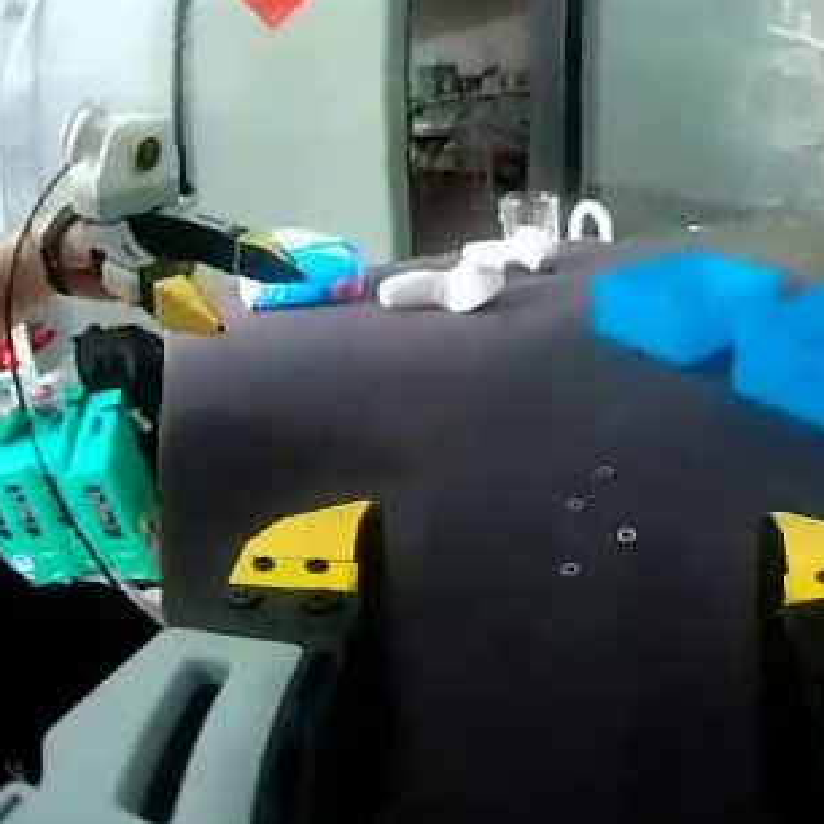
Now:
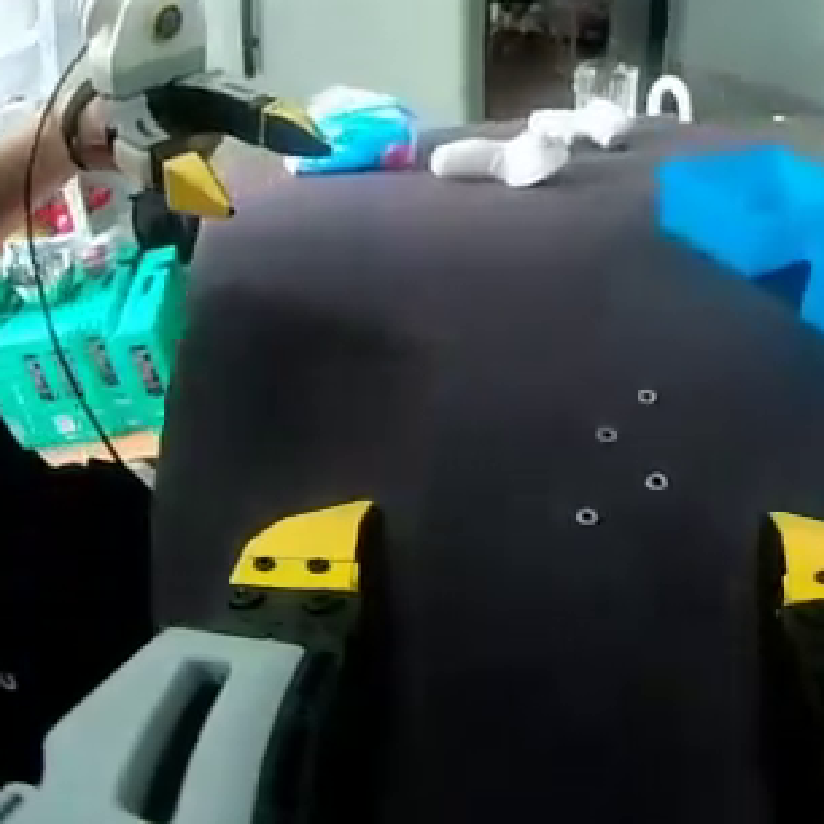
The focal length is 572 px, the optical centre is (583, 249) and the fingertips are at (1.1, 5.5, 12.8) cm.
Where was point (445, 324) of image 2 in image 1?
[413, 426]
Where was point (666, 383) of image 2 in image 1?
[621, 459]
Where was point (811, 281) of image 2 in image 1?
[738, 357]
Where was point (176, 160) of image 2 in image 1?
[165, 281]
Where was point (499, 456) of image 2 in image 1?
[481, 529]
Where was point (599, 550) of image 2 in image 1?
[585, 592]
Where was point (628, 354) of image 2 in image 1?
[582, 439]
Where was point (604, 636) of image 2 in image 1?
[604, 659]
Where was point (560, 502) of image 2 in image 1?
[543, 561]
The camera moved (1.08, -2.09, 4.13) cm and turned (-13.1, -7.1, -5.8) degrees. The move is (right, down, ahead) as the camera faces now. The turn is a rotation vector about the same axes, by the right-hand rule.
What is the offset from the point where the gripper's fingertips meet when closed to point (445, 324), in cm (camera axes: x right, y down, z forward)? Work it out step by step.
Match in image 1: (413, 426)
Lens distortion: too large to triangulate
Depth by eye ≈ 34.2 cm
Right of the camera ≈ -8.4 cm
Down from the camera ≈ 4.6 cm
Offset = (right, down, depth) - fingertips = (-8.4, 4.6, 34.2) - (1.1, 5.5, 12.8) = (-9.5, -0.9, 21.4) cm
Is that point where the fingertips would close? no
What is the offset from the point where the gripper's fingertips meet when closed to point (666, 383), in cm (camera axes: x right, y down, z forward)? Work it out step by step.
Match in image 1: (621, 459)
Lens distortion: too large to triangulate
Depth by eye ≈ 30.7 cm
Right of the camera ≈ 4.6 cm
Down from the camera ≈ 7.4 cm
Offset = (right, down, depth) - fingertips = (4.6, 7.4, 30.7) - (1.1, 5.5, 12.8) = (3.5, 1.9, 17.9) cm
Is that point where the fingertips would close? no
